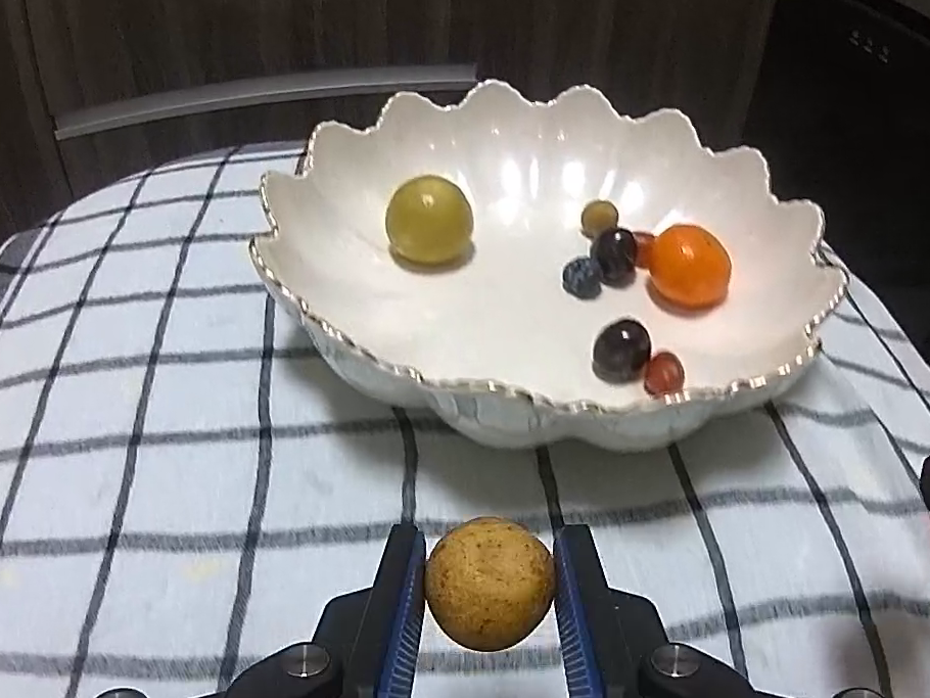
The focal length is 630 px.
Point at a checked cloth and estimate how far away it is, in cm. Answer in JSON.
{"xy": [107, 506], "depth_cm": 22.6}
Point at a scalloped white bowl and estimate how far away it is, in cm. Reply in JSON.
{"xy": [393, 373], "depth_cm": 21.1}
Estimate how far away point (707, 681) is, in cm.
7.0
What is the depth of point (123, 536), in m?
0.218
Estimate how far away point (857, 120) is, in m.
0.597
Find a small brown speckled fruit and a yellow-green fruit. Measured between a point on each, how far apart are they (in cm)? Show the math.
Small brown speckled fruit: pixel (490, 583), depth ≈ 10.7 cm
Yellow-green fruit: pixel (429, 222), depth ≈ 31.6 cm
Gap across the image ≈ 12.3 cm
Depth gap = 31.6 - 10.7 = 20.9 cm
Total distance = √(gap across the image² + depth gap²) = √(12.3² + 20.9²) = 24.3 cm
